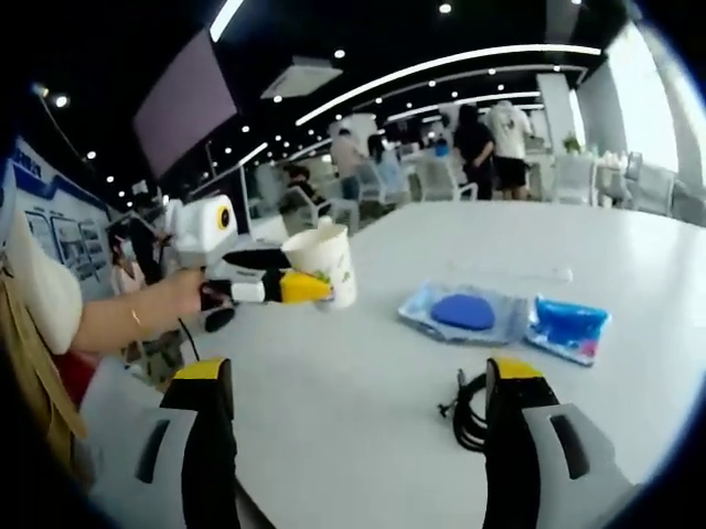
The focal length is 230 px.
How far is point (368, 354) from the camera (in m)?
0.343
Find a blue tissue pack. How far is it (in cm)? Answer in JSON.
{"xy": [452, 313], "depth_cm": 35.3}
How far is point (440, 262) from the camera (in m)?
0.545
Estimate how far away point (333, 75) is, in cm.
261.7
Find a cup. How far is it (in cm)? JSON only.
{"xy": [317, 252], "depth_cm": 21.7}
